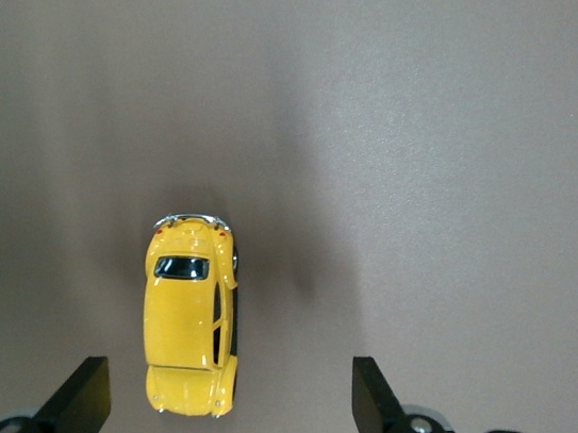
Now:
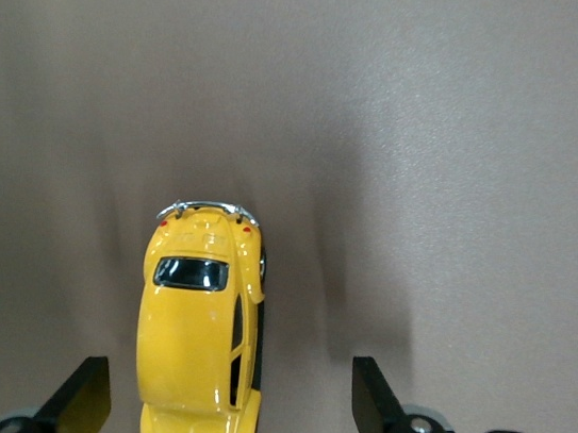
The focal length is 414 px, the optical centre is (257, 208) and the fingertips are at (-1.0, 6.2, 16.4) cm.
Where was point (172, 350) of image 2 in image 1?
[169, 326]
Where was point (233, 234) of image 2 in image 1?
[212, 238]
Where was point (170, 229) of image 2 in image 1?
[165, 235]
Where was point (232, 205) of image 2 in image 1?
[210, 216]
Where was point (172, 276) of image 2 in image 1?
[168, 270]
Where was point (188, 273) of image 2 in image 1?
[180, 268]
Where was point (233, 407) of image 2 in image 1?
[216, 365]
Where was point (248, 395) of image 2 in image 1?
[227, 358]
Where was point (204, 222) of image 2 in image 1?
[190, 230]
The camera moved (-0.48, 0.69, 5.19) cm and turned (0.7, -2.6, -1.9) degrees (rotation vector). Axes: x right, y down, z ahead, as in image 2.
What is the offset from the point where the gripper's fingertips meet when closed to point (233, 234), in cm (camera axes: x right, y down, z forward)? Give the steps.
Match in image 1: (212, 238)
Lens distortion: small
Corrected for the turn = (212, 238) rotated by (-0.7, 2.6, 1.9) degrees = (230, 242)
Parallax in y = 242 − 234 = 8 px, too small to triangulate
Estimated depth ≈ 15.3 cm
Right of the camera = (x − centre x) × depth ÷ focal length = (233 − 257) × 15.3 ÷ 414 = -0.9 cm
Down from the camera = (y − centre y) × depth ÷ focal length = (234 − 208) × 15.3 ÷ 414 = 1.0 cm
Offset = (right, down, depth) − fingertips = (-0.9, 1.0, 15.3) − (-1.0, 6.2, 16.4) = (0.1, -5.2, -1.1) cm
Would closing now pinch that exact spot? no
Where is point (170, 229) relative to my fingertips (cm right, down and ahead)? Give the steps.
Match in image 1: (165, 235)
Lens distortion: small, but the shift is too small to rely on once the turn is undone
Estimated depth ≈ 15.5 cm
Right of the camera = (x − centre x) × depth ÷ focal length = (170 − 257) × 15.5 ÷ 414 = -3.3 cm
Down from the camera = (y − centre y) × depth ÷ focal length = (229 − 208) × 15.5 ÷ 414 = 0.8 cm
Offset = (right, down, depth) − fingertips = (-3.3, 0.8, 15.5) − (-1.0, 6.2, 16.4) = (-2.3, -5.4, -0.9) cm
Would closing now pinch that exact spot? no
